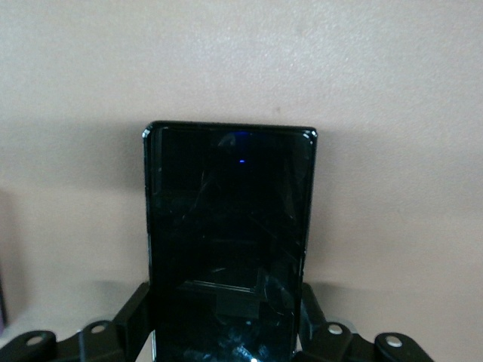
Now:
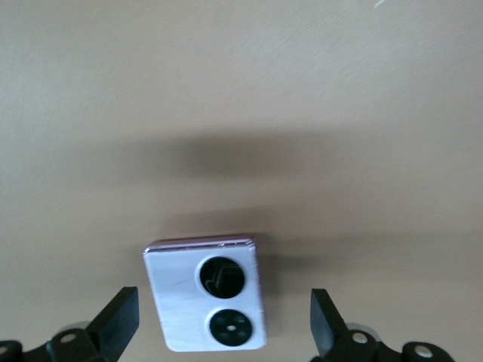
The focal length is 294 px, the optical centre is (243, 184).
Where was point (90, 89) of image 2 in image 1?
out of view
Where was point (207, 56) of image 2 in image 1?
out of view
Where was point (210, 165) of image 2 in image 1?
out of view
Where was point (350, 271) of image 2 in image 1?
[121, 261]
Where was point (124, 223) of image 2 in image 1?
out of view
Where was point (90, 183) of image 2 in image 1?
out of view
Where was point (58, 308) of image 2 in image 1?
out of view
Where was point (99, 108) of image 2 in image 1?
out of view
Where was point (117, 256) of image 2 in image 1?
out of view
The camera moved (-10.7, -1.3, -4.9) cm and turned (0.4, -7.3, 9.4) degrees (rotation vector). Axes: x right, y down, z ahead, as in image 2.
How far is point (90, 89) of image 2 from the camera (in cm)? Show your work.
In image 1: out of view, so can't triangulate
Estimated depth ≈ 17.9 cm
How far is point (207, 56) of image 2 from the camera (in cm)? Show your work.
In image 1: out of view, so can't triangulate
Estimated depth ≈ 16.8 cm
